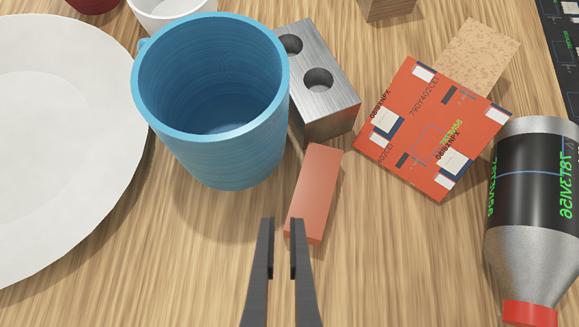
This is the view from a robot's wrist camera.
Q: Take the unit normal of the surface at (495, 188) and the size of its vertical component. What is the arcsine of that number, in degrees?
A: 3 degrees
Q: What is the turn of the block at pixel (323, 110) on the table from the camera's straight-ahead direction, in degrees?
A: 25 degrees
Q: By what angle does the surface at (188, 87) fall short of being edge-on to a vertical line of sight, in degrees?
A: 2 degrees
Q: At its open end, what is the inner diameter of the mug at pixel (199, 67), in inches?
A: 3.5 in
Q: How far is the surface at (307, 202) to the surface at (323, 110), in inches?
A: 2.8 in
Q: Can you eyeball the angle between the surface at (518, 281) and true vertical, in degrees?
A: 33 degrees
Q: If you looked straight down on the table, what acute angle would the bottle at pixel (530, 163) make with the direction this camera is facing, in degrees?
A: 16 degrees
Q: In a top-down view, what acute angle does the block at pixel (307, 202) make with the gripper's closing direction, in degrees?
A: 74 degrees
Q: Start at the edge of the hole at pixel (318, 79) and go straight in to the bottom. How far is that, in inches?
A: 0.7 in
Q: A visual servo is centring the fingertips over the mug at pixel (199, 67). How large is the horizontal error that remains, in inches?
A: 4.6 in
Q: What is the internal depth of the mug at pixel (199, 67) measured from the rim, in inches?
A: 3.8 in
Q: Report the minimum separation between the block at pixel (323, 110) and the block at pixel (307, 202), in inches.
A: 0.2 in
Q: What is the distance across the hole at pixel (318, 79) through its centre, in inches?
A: 1.0 in
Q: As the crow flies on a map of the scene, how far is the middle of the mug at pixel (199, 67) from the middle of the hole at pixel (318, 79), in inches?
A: 3.1 in
